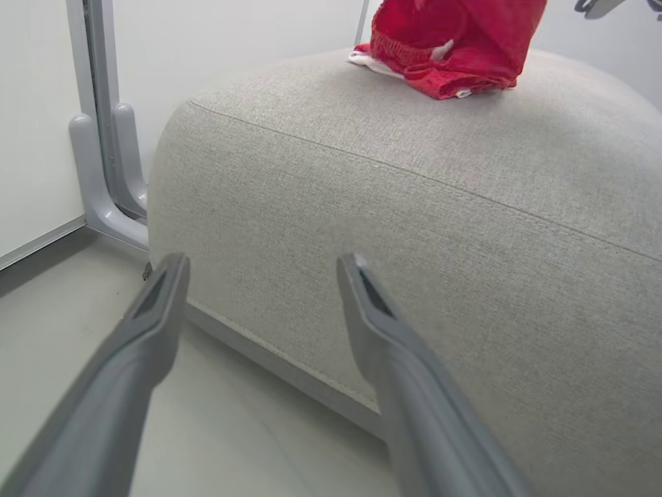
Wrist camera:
What is the true 3D distance from the spot at pixel <494, 355> to the spot at pixel <501, 188>?
The distance is about 11.8 centimeters.

The spot at pixel <110, 287>: less than 30 centimeters from camera? Write 1 for yes and 0 for no.
0

What depth does the camera see the spot at pixel <508, 180> at?
The depth is 28.8 centimeters.

Which is nearer in depth, the spot at pixel <586, 297> or the spot at pixel <260, 440>?
The spot at pixel <586, 297> is closer to the camera.

Looking at this photo, what's the depth of the spot at pixel <501, 188>?
I'd estimate 28.5 centimeters.

the depth at the spot at pixel <494, 355>?
Its depth is about 29.6 centimeters.

